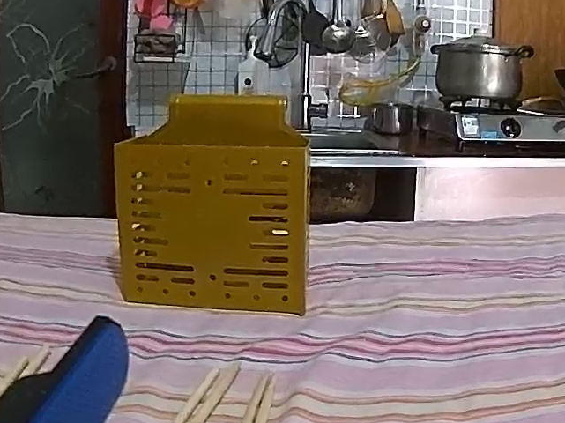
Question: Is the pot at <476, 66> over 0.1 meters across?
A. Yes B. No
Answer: A

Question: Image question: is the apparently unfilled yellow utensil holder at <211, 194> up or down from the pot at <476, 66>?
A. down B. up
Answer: A

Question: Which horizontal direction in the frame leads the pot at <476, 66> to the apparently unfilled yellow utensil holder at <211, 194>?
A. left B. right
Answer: A

